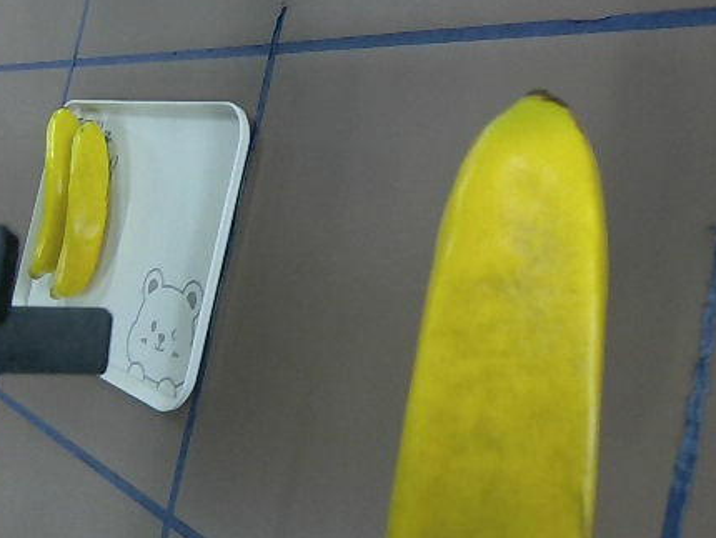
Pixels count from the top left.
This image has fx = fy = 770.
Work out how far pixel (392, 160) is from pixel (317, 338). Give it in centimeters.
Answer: 13.8 cm
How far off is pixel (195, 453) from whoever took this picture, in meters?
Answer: 0.640 m
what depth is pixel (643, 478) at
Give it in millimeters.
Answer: 373 mm
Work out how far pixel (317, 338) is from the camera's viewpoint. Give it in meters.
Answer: 0.555 m
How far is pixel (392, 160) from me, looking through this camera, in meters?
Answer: 0.527 m
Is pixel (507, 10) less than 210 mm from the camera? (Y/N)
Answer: N
